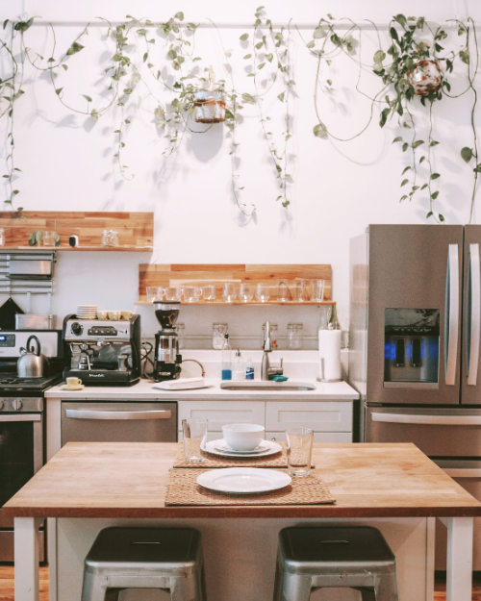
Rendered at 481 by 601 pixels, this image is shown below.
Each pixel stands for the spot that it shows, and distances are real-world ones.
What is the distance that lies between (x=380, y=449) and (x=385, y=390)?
1.13m

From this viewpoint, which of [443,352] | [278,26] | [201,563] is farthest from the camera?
[278,26]

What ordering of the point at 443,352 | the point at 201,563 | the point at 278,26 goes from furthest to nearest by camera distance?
1. the point at 278,26
2. the point at 443,352
3. the point at 201,563

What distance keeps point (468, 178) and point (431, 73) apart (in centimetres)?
71

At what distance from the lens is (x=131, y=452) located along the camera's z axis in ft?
6.41

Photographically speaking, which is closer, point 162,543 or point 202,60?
point 162,543

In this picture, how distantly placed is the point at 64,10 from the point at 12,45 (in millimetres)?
417

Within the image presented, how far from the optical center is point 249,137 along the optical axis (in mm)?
3852

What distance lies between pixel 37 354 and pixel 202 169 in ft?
5.18

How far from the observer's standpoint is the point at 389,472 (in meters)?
1.75

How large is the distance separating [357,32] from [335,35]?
16 cm

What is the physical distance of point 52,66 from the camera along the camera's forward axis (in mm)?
3852

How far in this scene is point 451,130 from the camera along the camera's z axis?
3.84 metres

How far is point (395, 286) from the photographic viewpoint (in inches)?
121

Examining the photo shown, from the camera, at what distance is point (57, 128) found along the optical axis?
3.87 m

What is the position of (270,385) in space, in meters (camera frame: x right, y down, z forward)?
(0.19, 0.52, 3.59)

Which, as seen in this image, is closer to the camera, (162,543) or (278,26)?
(162,543)

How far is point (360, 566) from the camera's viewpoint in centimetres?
158

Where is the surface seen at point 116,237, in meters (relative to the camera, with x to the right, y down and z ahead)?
(-0.79, -0.40, 3.72)

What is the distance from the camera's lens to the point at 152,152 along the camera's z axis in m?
3.85

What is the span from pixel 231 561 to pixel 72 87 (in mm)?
3214

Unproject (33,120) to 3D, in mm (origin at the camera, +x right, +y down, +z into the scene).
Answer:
(-1383, -1200, 3879)
